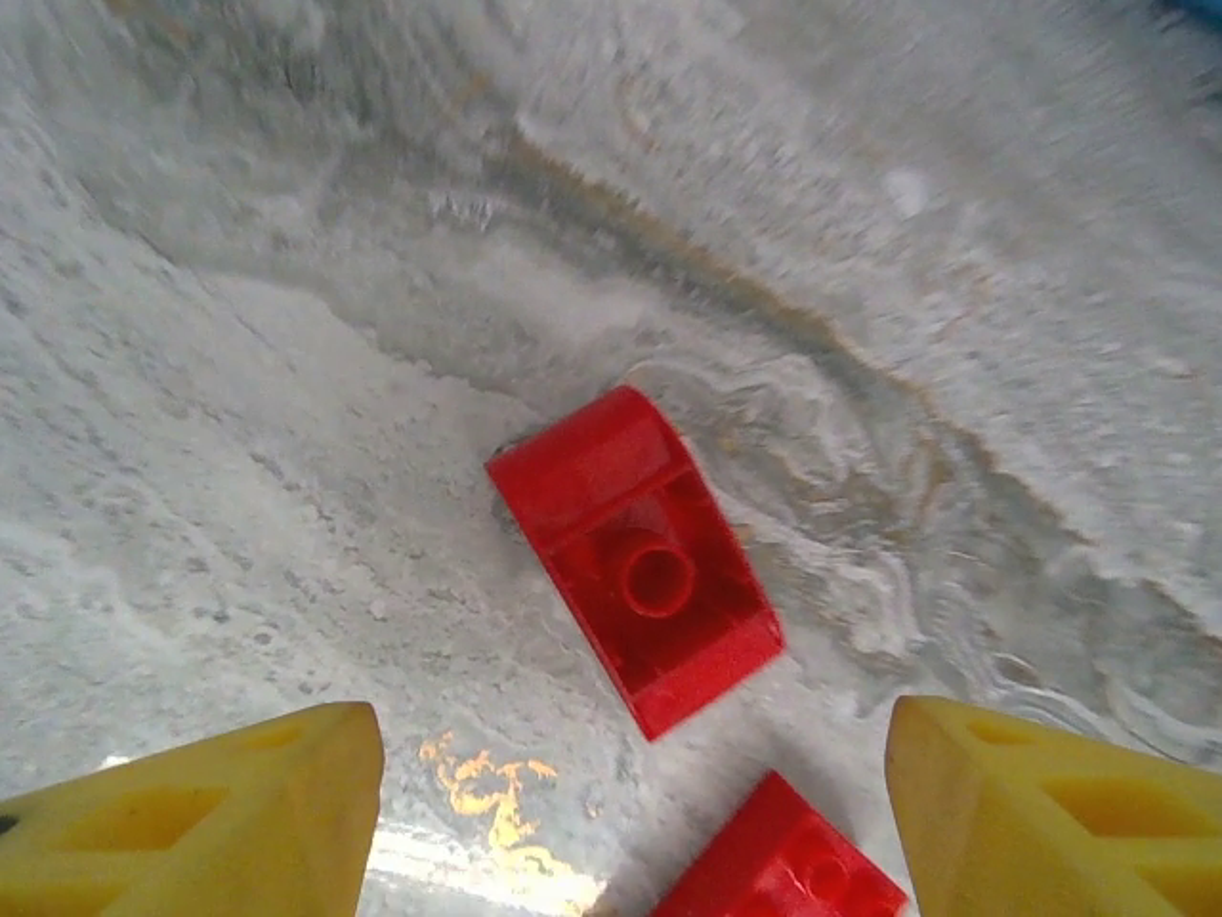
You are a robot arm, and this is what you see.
From the image, the width of the red lego near (608, 497) is estimated at 3.1 cm.
End to end, the red lego near (608, 497) spans about 5.9 cm.
